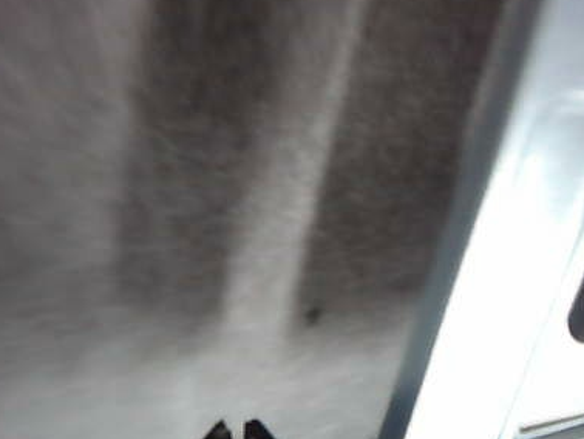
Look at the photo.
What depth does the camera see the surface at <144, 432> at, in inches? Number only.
5.4

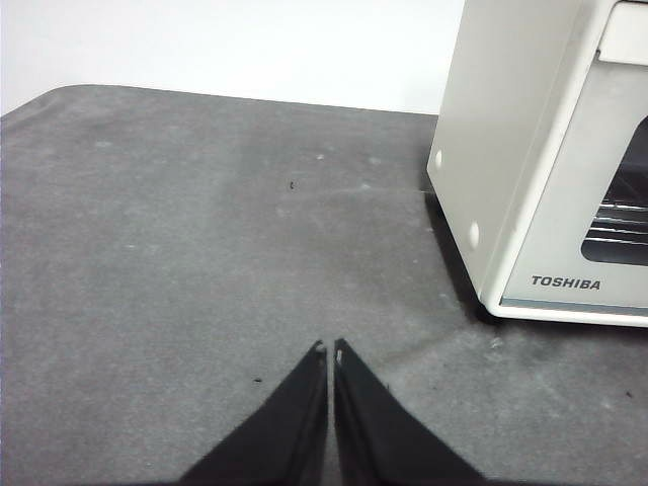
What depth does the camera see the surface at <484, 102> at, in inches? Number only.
11.9

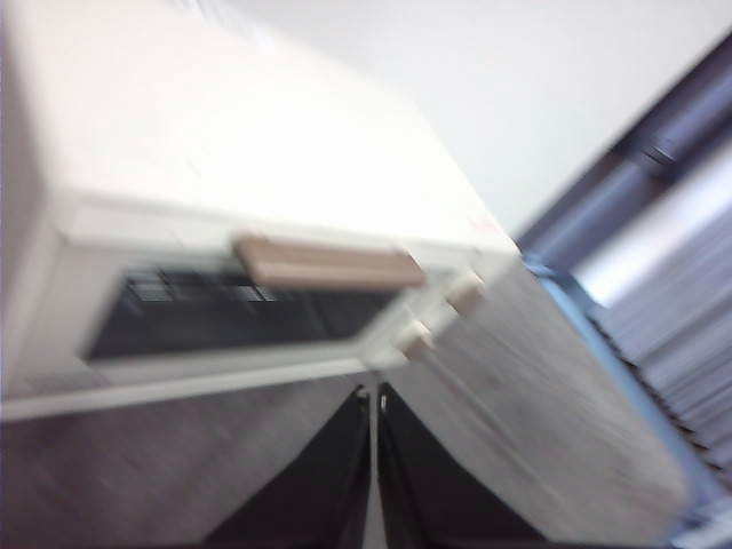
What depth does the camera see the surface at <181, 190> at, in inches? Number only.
9.2

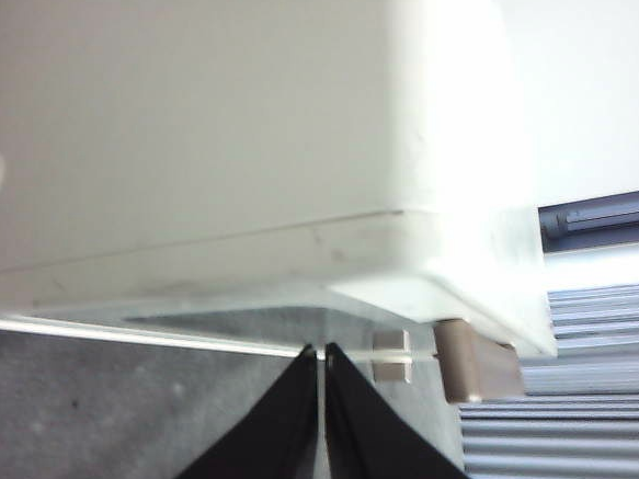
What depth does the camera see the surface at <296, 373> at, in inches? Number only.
4.0

